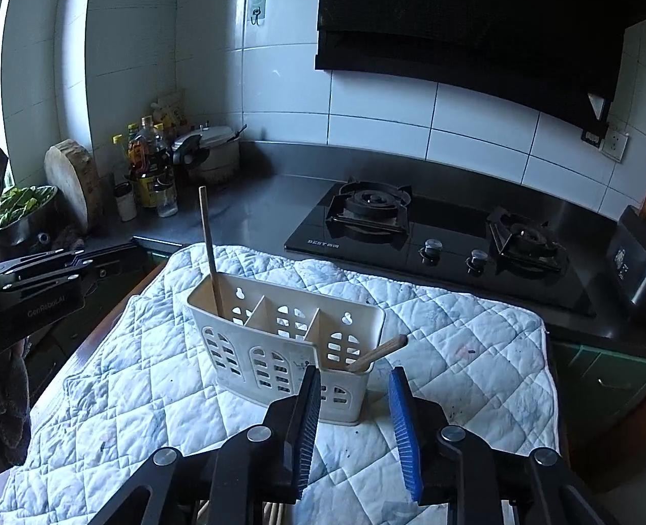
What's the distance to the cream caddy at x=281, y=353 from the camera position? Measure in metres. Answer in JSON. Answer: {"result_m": 0.274}
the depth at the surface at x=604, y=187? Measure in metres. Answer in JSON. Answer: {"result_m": 0.710}
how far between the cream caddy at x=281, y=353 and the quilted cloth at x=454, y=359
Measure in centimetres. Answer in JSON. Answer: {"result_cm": 26.7}
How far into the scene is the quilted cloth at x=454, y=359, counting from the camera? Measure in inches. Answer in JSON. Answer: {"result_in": 15.9}
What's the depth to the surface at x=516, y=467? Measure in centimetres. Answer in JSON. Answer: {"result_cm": 5.6}
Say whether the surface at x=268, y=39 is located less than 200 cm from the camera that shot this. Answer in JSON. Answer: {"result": true}
